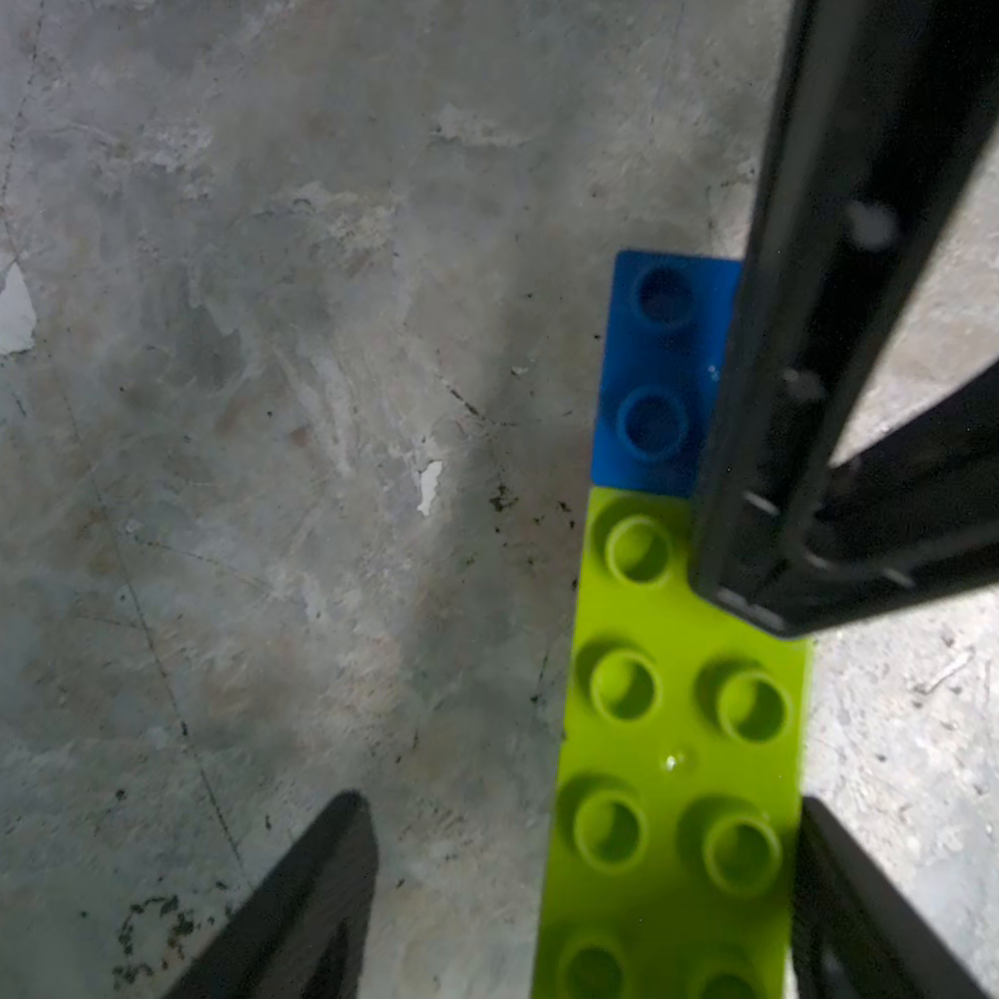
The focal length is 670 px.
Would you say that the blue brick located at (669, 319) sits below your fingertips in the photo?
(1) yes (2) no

(2)

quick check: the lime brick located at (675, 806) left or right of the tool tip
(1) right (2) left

(1)

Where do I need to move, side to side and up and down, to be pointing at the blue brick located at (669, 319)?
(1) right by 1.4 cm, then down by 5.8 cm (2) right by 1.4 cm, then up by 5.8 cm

(2)

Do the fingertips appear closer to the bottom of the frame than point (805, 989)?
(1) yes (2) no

(2)

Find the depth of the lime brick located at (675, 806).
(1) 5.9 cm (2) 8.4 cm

(2)

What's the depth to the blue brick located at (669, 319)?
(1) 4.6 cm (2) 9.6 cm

(2)

